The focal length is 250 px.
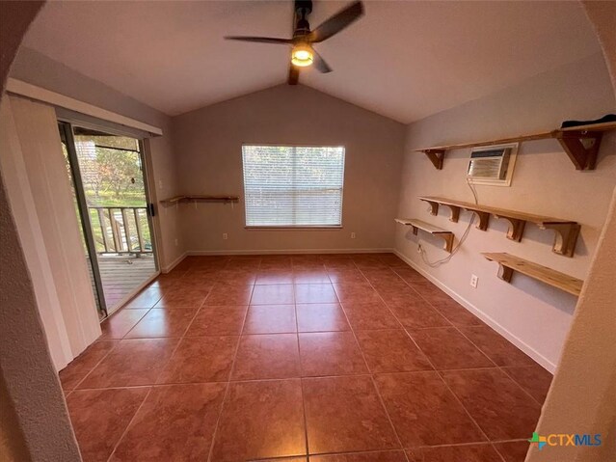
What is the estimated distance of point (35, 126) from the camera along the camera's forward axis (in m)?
1.67

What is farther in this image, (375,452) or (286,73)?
(286,73)

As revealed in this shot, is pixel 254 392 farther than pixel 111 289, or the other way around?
pixel 111 289

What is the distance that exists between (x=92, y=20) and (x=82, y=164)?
1.19 meters

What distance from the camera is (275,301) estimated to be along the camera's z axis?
9.51 ft

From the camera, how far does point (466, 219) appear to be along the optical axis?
280 cm

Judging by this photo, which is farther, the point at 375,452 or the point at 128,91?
the point at 128,91

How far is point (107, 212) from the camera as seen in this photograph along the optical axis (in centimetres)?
391

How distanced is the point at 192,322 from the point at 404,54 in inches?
126

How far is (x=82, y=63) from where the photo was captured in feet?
6.43

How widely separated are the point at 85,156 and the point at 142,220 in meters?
1.60

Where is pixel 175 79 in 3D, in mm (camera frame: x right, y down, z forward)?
(-1422, -1629, 2725)

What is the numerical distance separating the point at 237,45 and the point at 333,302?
278 centimetres

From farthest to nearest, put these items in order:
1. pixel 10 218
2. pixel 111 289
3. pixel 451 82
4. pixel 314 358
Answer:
1. pixel 111 289
2. pixel 451 82
3. pixel 314 358
4. pixel 10 218

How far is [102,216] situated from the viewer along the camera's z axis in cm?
384

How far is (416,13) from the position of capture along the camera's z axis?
5.72 ft

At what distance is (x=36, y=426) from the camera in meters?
0.56

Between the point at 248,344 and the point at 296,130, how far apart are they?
3.25 meters

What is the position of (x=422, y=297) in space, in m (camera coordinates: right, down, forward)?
(1.38, 0.80, 3.04)

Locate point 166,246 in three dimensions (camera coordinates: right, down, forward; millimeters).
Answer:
(-2076, 228, 3705)

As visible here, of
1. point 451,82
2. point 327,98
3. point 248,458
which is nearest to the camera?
point 248,458

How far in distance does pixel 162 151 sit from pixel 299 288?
275 cm

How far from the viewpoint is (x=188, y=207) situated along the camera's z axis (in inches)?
168
